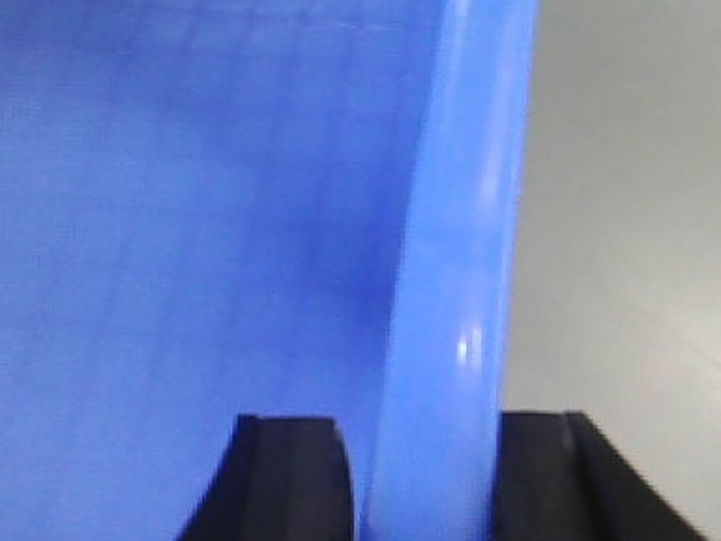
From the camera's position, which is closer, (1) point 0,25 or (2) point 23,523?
(2) point 23,523

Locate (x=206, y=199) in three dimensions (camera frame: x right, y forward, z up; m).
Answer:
(-0.052, 0.317, 0.024)

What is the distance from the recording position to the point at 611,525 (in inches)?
3.45

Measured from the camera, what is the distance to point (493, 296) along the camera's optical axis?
0.454 feet

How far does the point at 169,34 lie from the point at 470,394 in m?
0.26

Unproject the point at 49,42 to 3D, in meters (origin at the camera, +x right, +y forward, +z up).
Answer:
(-0.116, 0.348, 0.085)

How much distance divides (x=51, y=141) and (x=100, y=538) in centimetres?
14.0

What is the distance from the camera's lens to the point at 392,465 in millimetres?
111

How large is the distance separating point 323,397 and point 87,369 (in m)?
0.07

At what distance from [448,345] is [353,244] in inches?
7.07

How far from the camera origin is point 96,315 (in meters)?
0.30

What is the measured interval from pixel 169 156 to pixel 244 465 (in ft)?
0.78

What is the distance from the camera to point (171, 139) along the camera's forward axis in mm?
328

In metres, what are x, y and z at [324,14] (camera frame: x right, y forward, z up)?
(-0.013, 0.344, 0.096)

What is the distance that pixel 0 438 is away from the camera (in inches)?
11.25

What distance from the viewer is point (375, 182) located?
1.040 feet

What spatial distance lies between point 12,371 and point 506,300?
203mm

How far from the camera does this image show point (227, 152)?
12.77 inches

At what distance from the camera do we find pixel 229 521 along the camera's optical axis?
0.09 m
